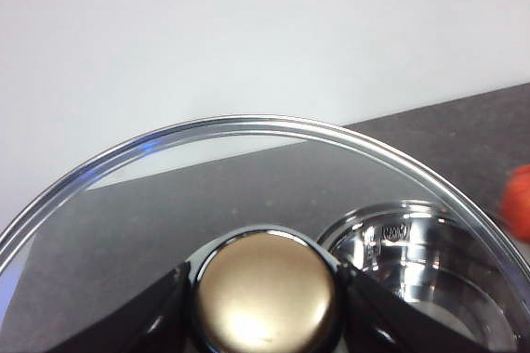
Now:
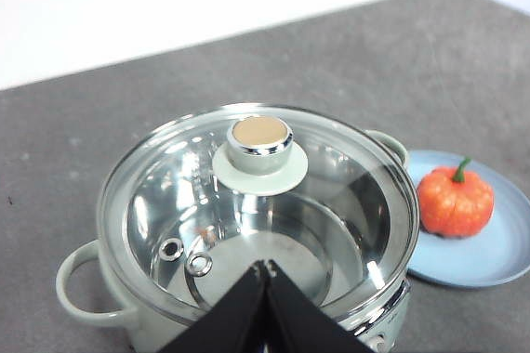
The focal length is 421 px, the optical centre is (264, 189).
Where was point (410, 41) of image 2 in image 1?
out of view
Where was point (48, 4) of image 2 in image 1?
[259, 95]
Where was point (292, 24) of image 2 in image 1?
[461, 100]
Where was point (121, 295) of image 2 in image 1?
hidden
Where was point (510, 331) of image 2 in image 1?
out of view
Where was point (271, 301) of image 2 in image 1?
on the gripper
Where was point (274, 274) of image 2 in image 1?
on the gripper
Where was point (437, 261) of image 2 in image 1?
out of view
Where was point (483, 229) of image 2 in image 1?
out of view
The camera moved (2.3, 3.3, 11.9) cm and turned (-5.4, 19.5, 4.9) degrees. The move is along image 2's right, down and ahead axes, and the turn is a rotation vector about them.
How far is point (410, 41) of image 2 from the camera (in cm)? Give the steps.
In image 1: out of view, so can't triangulate
Estimated depth ≈ 82.4 cm
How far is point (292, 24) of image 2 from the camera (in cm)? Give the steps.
In image 1: (461, 100)
Lens distortion: small
Without the rotation = (461, 100) rotated by (5.4, -19.5, -4.9) degrees = (299, 58)
Shift in y = 58 - 24 = 34 px
Pixels from centre = 58 - 189 = -131 px
Depth = (focal length * move down - pixels from centre * move ahead) / shift = (421 * 3.3 - (-131) * 11.9) / 34 = (1389.3 - (-1558.9)) / 34 = 2948.2 / 34 = 86.7 cm
